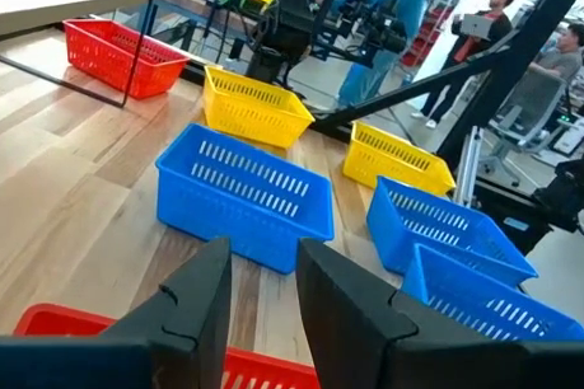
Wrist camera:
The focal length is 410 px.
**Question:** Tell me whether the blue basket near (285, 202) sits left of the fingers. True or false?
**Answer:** false

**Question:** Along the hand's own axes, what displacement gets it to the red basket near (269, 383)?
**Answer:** The TCP reaches the red basket near (269, 383) after a tool-frame translation of 1 centimeter right, 11 centimeters down and 7 centimeters forward.

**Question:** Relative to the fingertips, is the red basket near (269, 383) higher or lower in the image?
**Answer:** In the image, the red basket near (269, 383) appears lower than the fingertips.

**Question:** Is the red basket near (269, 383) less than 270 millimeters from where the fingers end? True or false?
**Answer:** true

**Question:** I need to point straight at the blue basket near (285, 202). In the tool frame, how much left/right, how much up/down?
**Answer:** The gripper should go 4 centimeters right and 11 centimeters down.

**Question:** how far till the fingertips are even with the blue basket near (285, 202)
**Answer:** 31 centimeters more.

